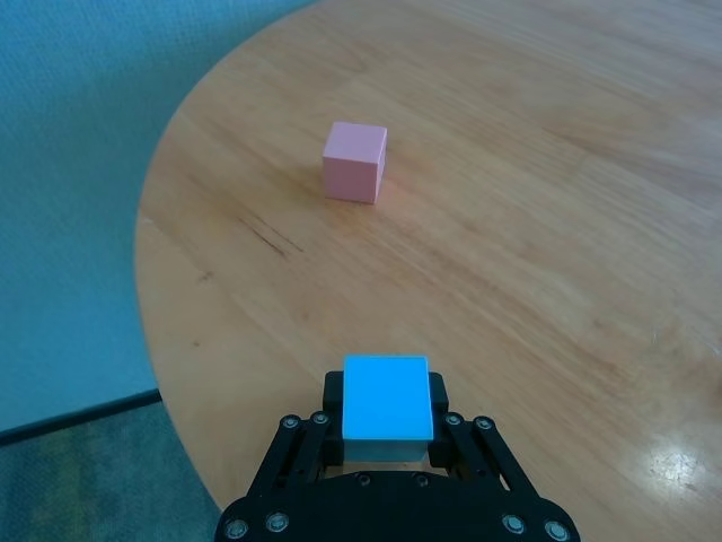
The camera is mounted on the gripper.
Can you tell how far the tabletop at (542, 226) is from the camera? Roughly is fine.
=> 24 cm
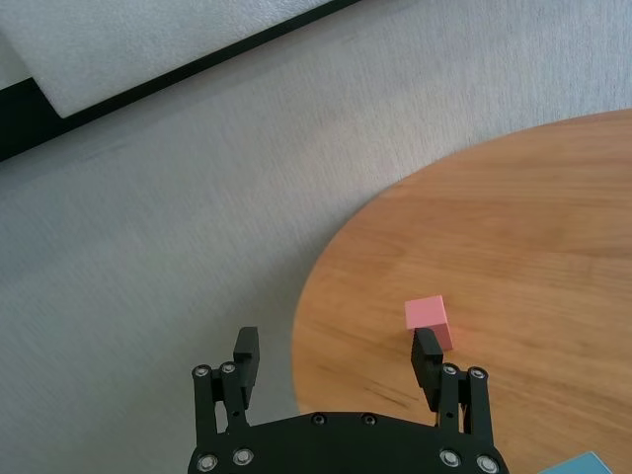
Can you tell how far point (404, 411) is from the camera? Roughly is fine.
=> 27 cm
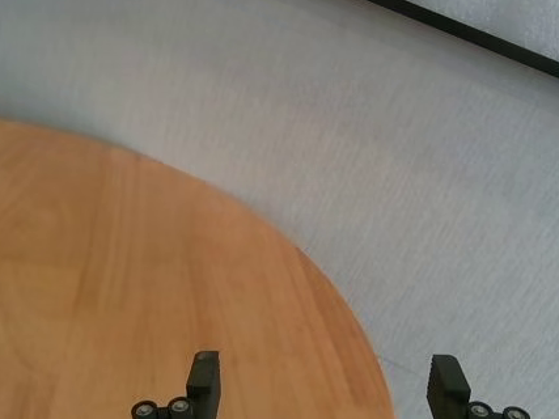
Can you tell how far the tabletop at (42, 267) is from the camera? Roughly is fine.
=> 38 cm
